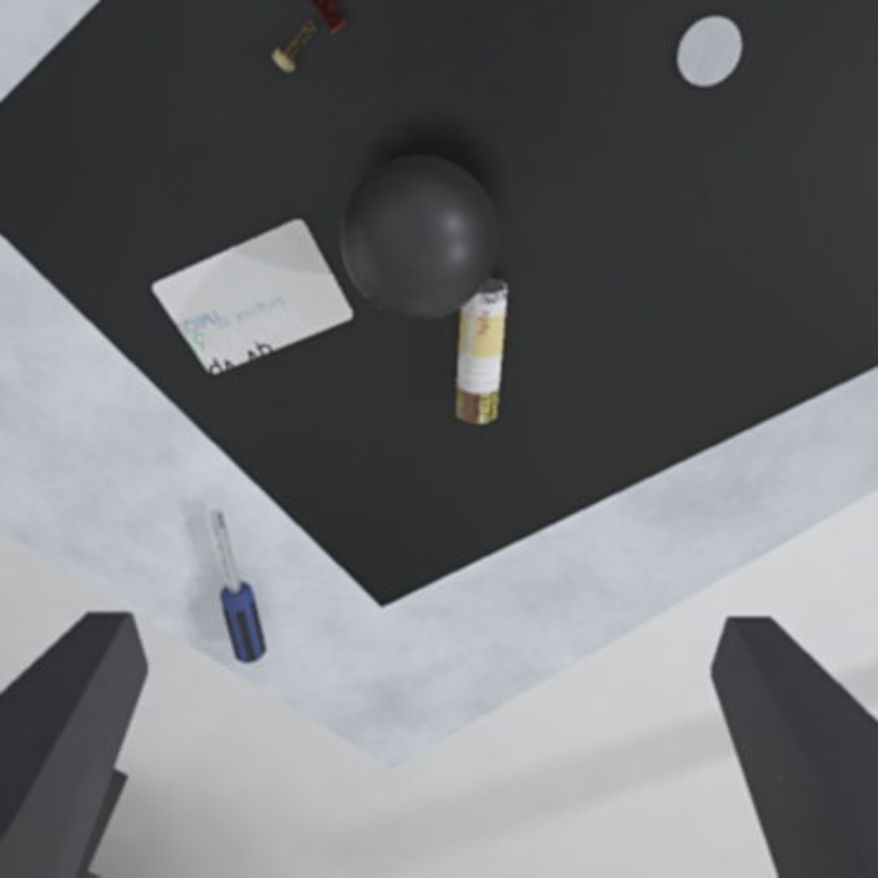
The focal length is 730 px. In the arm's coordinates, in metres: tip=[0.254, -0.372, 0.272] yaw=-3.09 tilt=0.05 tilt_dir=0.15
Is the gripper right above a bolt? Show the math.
Bolt: at (288, 55)
Where the gripper would land: (461, 224)
Gap right in the image ≈ -0.073 m
Gap up in the image ≈ 0.052 m
Image right, in the arm's axes = (cos(yaw), sin(yaw)) = (cos(-3.09), sin(-3.09)) = (-0.999, -0.052)
Image up, in the arm's axes = (-sin(yaw), cos(yaw)) = (0.052, -0.999)
Move = gap right × image right + gap up × image up = -0.073 × (-0.999, -0.052) + 0.052 × (0.052, -0.999) = (0.076, -0.048) m
Target = tip + move = (0.254, -0.372) + (0.076, -0.048) = (0.330, -0.420) m
Length of the move = √(0.076² + (-0.048)²) = 0.090 m
Lined up (within 0.02 m)? 0.090 ≥ 0.02, so no
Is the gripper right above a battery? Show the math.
Battery: at (481, 352)
Where the gripper would land: (461, 224)
Gap right in the image ≈ 0.010 m
Gap up in the image ≈ -0.073 m
Image right, in the arm's axes = (cos(yaw), sin(yaw)) = (cos(-3.09), sin(-3.09)) = (-0.999, -0.052)
Image up, in the arm's axes = (-sin(yaw), cos(yaw)) = (0.052, -0.999)
Move = gap right × image right + gap up × image up = 0.010 × (-0.999, -0.052) + (-0.073) × (0.052, -0.999) = (-0.014, 0.072) m
Target = tip + move = (0.254, -0.372) + (-0.014, 0.072) = (0.240, -0.300) m
Length of the move = √((-0.014)² + 0.072²) = 0.073 m
Lined up (within 0.02 m)? 0.073 ≥ 0.02, so no
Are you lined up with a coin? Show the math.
Coin: at (708, 50)
Where the gripper would land: (461, 224)
Gap right in the image ≈ 0.096 m
Gap up in the image ≈ 0.056 m
Image right, in the arm's axes = (cos(yaw), sin(yaw)) = (cos(-3.09), sin(-3.09)) = (-0.999, -0.052)
Image up, in the arm's axes = (-sin(yaw), cos(yaw)) = (0.052, -0.999)
Move = gap right × image right + gap up × image up = 0.096 × (-0.999, -0.052) + 0.056 × (0.052, -0.999) = (-0.093, -0.061) m
Target = tip + move = (0.254, -0.372) + (-0.093, -0.061) = (0.161, -0.433) m
Length of the move = √((-0.093)² + (-0.061)²) = 0.111 m
Lined up (within 0.02 m)? 0.111 ≥ 0.02, so no
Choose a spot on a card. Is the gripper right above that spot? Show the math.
Card: at (255, 297)
Where the gripper would land: (461, 224)
Gap right in the image ≈ -0.102 m
Gap up in the image ≈ -0.057 m
Image right, in the arm's axes = (cos(yaw), sin(yaw)) = (cos(-3.09), sin(-3.09)) = (-0.999, -0.052)
Image up, in the arm's axes = (-sin(yaw), cos(yaw)) = (0.052, -0.999)
Move = gap right × image right + gap up × image up = -0.102 × (-0.999, -0.052) + (-0.057) × (0.052, -0.999) = (0.099, 0.062) m
Target = tip + move = (0.254, -0.372) + (0.099, 0.062) = (0.353, -0.310) m
Length of the move = √(0.099² + 0.062²) = 0.117 m
Lined up (within 0.02 m)? 0.117 ≥ 0.02, so no
